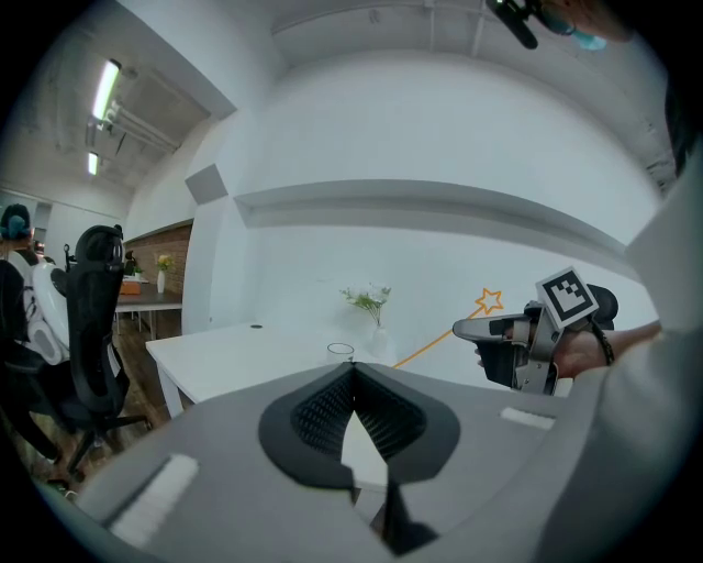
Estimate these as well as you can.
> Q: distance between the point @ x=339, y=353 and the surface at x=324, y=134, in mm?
approx. 994 mm
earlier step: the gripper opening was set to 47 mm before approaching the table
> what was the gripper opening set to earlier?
it was set to 47 mm.
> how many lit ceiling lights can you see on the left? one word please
two
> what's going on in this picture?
a gripper's black jaws point toward a white table with a vase of greenery by a white wall, while another handheld gripper reaches in from the right and office chairs sit on the left.
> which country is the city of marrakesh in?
marrakesh is in morocco.
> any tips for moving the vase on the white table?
grip it gently, keep it upright
